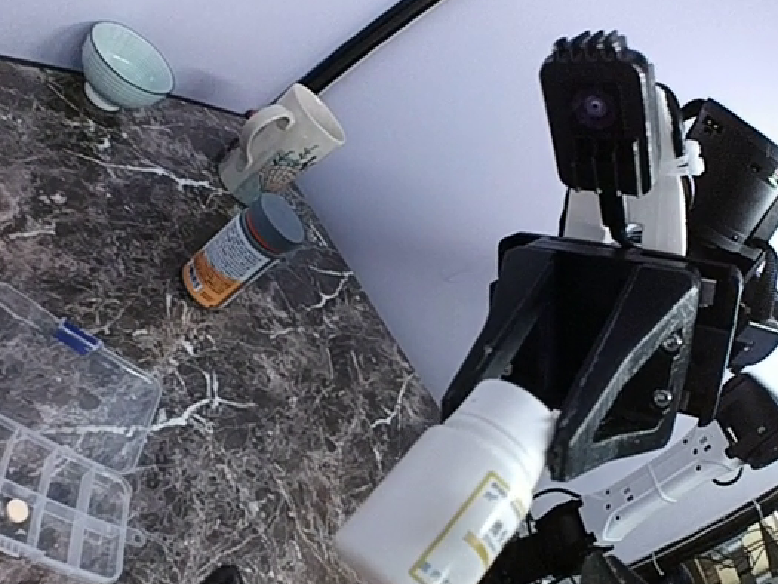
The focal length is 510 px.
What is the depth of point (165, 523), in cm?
28.0
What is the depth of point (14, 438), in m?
0.219
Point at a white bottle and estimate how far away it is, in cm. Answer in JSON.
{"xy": [429, 532], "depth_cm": 10.3}
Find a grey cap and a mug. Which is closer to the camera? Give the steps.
Grey cap: pixel (274, 221), depth: about 38.6 cm
Mug: pixel (291, 134), depth: about 52.3 cm
Depths: 38.6 < 52.3
Closer: grey cap
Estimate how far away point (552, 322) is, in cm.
18.5
